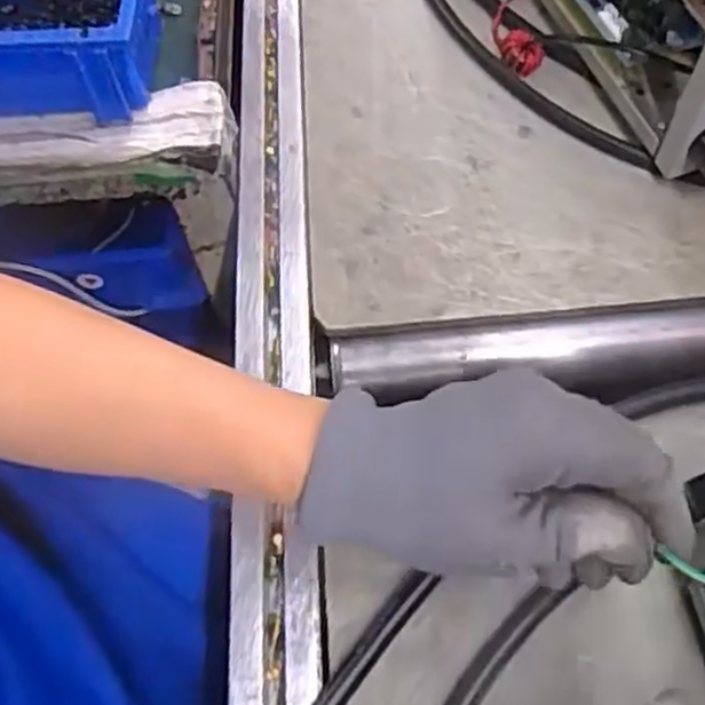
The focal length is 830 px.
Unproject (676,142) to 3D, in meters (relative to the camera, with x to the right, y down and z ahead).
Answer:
(0.183, -0.118, 0.446)

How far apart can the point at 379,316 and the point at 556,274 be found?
103 mm

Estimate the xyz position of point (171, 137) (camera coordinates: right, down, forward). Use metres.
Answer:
(-0.107, -0.130, 0.485)

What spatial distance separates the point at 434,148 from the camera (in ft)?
1.653

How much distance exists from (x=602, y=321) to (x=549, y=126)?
131mm

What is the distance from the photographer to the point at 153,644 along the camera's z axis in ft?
1.617

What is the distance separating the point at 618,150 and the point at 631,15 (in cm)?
8.9

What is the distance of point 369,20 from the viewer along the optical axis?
1.814ft

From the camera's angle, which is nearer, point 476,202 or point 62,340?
point 62,340

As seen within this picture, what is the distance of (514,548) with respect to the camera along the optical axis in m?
0.311

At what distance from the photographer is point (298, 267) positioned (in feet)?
1.544

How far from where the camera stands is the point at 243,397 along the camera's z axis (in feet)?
1.153

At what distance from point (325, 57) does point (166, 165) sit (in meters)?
0.137

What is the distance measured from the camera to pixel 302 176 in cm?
49.9

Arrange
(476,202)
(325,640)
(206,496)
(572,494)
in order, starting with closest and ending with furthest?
(572,494) → (325,640) → (476,202) → (206,496)

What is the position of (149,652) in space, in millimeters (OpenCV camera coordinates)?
(-104, 148, 489)

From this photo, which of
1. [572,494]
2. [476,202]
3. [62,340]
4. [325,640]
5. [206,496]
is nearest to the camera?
[572,494]

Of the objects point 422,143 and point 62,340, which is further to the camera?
point 422,143

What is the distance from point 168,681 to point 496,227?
294mm

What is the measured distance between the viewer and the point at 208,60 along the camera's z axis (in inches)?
20.65

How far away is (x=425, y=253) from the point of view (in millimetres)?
476

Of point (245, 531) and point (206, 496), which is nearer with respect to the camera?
point (245, 531)

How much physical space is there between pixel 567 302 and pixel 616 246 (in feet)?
0.156
